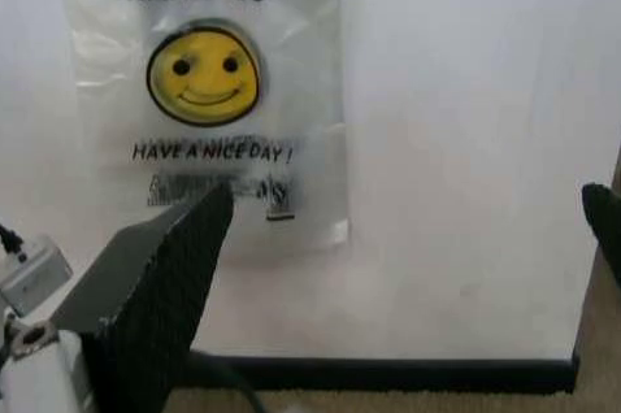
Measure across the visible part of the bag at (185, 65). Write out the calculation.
Real span ≈ 30.5 cm
Edge pixels: (75, 70), (338, 59)
Span in the image = √((338 - 75)² + (70 - 59)²) = 263 px
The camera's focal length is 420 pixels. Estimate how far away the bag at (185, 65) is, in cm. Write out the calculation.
Depth = focal length · real span / span in the image = 420 · 30.5 / 263 = 48.7 cm
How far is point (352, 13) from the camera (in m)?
0.473
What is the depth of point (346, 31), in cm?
48.0
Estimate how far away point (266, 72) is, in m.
0.479
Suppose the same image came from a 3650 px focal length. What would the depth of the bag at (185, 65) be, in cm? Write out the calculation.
Depth = focal length · real span / span in the image = 3650 · 30.5 / 263 = 423.3 cm
